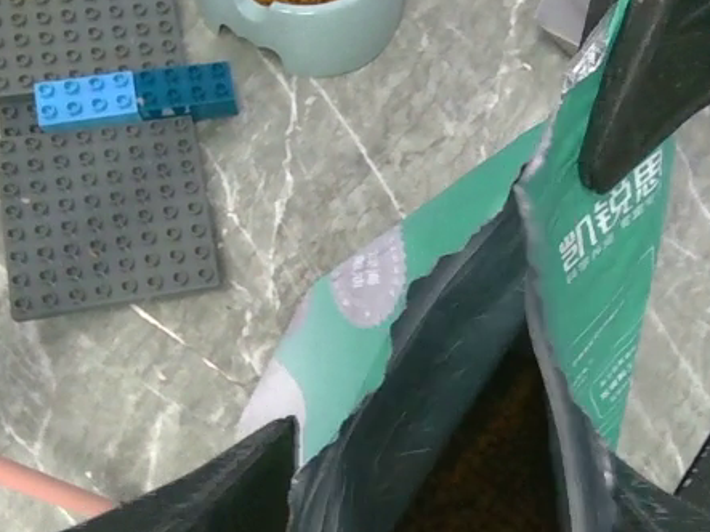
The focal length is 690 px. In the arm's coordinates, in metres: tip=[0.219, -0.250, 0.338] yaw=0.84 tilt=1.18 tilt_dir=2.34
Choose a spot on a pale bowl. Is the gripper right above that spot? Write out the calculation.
Pale bowl: at (310, 34)
Where the gripper would land: (371, 524)
Offset right in the image ≈ -0.060 m
Offset up in the image ≈ 0.335 m
Image right, in the arm's axes = (cos(yaw), sin(yaw)) = (cos(0.84), sin(0.84)) = (0.667, 0.745)
Image up, in the arm's axes = (-sin(yaw), cos(yaw)) = (-0.745, 0.667)
Move = offset right * image right + offset up * image up = -0.060 * (0.667, 0.745) + 0.335 * (-0.745, 0.667) = (-0.290, 0.179) m
Target = tip + move = (0.219, -0.250) + (-0.290, 0.179) = (-0.071, -0.071) m
Length of the move = sqrt((-0.290)^2 + 0.179^2) = 0.341 m
Lined up (within 0.02 m)? 0.341 >= 0.02, so no
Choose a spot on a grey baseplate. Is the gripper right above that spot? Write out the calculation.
Grey baseplate: at (106, 194)
Where the gripper would land: (371, 524)
Offset right in the image ≈ -0.186 m
Offset up in the image ≈ 0.208 m
Image right, in the arm's axes = (cos(yaw), sin(yaw)) = (cos(0.84), sin(0.84)) = (0.667, 0.745)
Image up, in the arm's axes = (-sin(yaw), cos(yaw)) = (-0.745, 0.667)
Move = offset right * image right + offset up * image up = -0.186 * (0.667, 0.745) + 0.208 * (-0.745, 0.667) = (-0.279, 0.000) m
Target = tip + move = (0.219, -0.250) + (-0.279, 0.000) = (-0.060, -0.250) m
Length of the move = sqrt((-0.279)^2 + 0.000^2) = 0.279 m
Lined up (within 0.02 m)? 0.279 >= 0.02, so no
